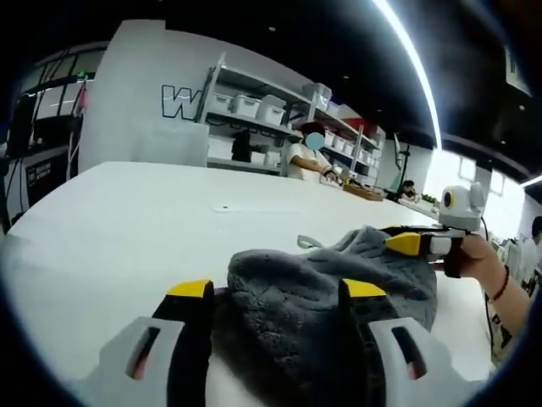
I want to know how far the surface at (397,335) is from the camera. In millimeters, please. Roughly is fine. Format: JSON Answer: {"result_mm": 35}
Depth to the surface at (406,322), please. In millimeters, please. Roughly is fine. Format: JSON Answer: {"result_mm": 38}
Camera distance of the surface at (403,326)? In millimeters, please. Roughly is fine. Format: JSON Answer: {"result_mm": 37}
